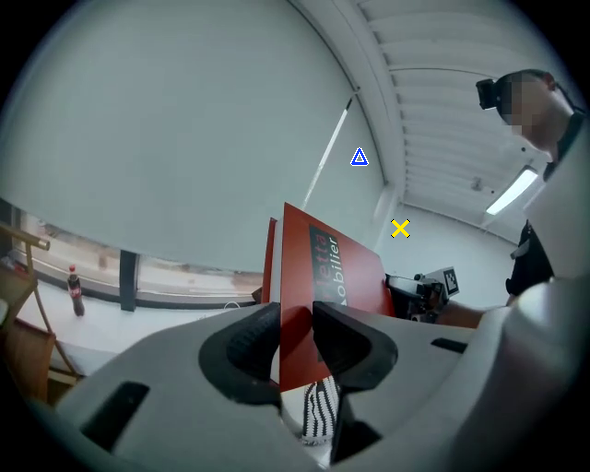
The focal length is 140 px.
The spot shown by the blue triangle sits 127.8 centimeters from the camera.
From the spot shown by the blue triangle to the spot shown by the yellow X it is 231.9 centimeters.
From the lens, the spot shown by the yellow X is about 269.6 centimeters away.
